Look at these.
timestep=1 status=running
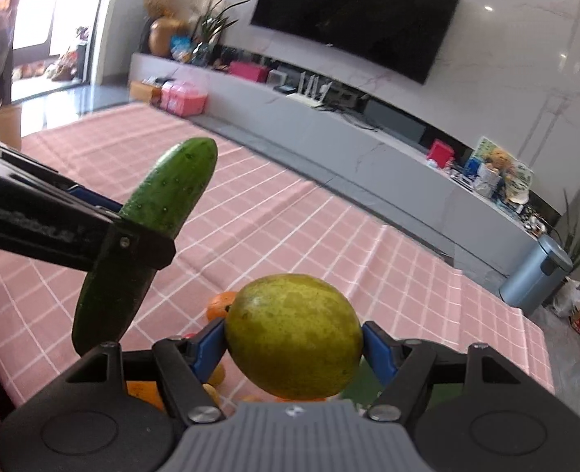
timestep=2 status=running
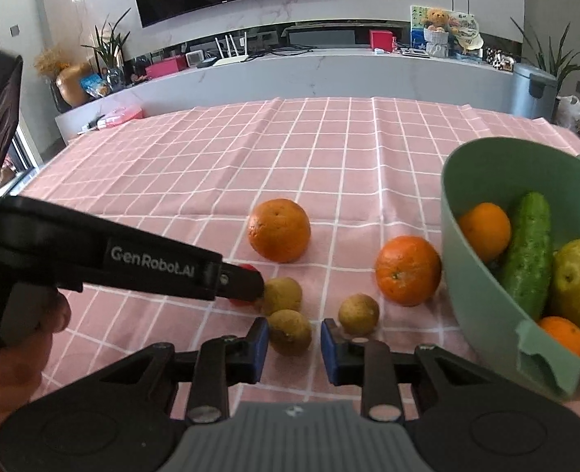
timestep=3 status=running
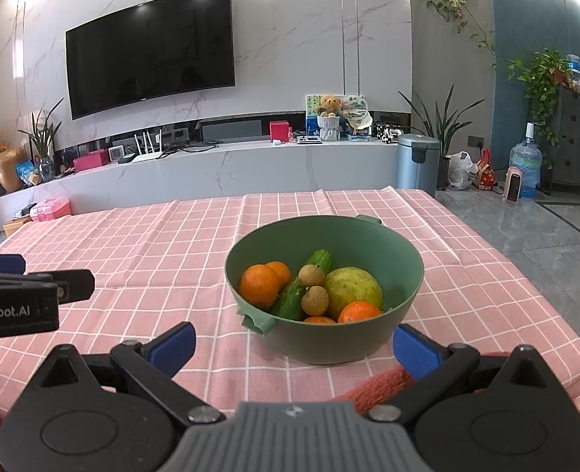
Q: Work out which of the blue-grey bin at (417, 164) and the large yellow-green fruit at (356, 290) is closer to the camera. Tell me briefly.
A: the large yellow-green fruit
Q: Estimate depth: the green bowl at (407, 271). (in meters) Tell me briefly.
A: The camera is 0.304 metres from the green bowl at (407, 271).
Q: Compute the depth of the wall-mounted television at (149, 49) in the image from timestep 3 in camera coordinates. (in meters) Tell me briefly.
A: 1.522 metres.
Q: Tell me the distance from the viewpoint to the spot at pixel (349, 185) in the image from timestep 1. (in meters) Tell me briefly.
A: Close to 1.713 metres.
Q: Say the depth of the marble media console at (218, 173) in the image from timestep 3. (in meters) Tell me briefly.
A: Roughly 1.789 metres from the viewpoint.
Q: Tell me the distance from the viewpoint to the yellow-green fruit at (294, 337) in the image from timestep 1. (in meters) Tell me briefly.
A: Approximately 0.105 metres.
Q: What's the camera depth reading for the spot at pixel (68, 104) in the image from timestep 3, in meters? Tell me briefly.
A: 1.672 metres, roughly.
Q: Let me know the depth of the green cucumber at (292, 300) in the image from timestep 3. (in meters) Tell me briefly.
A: Close to 0.293 metres.
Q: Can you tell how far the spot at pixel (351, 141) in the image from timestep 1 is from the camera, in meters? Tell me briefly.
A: Its depth is about 1.630 metres.
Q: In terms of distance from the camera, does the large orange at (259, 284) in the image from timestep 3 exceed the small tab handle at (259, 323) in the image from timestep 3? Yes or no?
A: yes
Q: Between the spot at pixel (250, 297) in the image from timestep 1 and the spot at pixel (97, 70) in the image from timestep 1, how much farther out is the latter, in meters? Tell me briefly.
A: by 1.916 metres
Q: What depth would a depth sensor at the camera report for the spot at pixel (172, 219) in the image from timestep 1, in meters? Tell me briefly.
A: It's roughly 0.156 metres from the lens.
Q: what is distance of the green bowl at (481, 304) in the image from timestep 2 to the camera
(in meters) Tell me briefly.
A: It's roughly 0.107 metres from the lens.
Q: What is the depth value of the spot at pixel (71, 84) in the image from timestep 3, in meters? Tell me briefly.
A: Depth: 1.530 metres.
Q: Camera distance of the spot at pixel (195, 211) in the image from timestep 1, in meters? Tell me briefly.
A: It's 0.439 metres away.
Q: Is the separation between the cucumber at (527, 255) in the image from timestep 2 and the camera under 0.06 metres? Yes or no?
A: no
